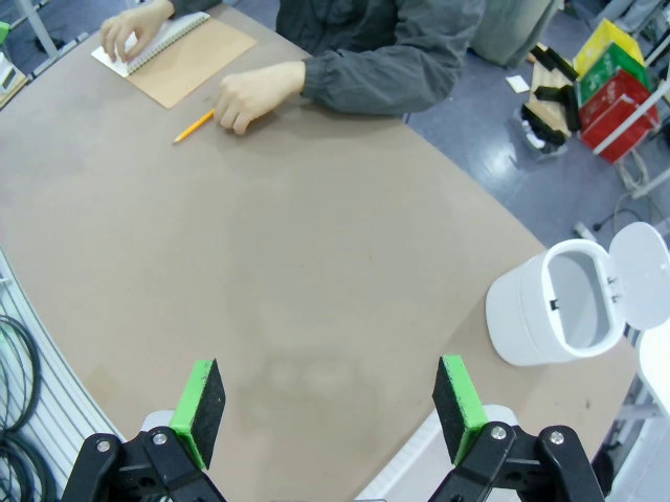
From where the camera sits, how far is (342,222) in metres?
0.499

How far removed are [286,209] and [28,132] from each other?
20.28 inches

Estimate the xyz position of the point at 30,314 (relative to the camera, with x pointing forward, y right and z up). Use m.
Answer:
(0.539, -0.566, -0.101)

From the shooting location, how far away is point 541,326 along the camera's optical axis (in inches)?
14.08

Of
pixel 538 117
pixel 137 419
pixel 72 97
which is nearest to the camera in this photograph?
pixel 137 419

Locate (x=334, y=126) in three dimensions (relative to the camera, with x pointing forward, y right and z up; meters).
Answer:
(0.545, -0.002, 0.201)

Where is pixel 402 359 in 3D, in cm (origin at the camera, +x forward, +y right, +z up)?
(45.3, 8.2, -12.2)

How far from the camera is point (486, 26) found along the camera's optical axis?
1659mm

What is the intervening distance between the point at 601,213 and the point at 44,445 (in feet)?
7.595

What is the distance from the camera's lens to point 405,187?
52.6 centimetres

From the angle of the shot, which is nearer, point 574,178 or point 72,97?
point 72,97

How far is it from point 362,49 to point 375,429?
0.607 meters

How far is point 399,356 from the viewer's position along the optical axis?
0.454 metres

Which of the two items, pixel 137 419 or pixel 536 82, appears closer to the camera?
pixel 137 419

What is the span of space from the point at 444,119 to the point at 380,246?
4.707 ft

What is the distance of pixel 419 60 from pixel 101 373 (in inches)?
24.09

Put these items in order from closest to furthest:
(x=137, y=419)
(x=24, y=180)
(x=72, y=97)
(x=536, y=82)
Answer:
(x=137, y=419) < (x=24, y=180) < (x=72, y=97) < (x=536, y=82)

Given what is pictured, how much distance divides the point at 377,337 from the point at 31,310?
24.37 inches

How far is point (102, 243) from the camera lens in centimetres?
45.5

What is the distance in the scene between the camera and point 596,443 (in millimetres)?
434

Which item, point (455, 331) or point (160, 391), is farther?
point (455, 331)

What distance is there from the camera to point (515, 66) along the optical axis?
185.7 cm

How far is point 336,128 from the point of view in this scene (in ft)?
1.788
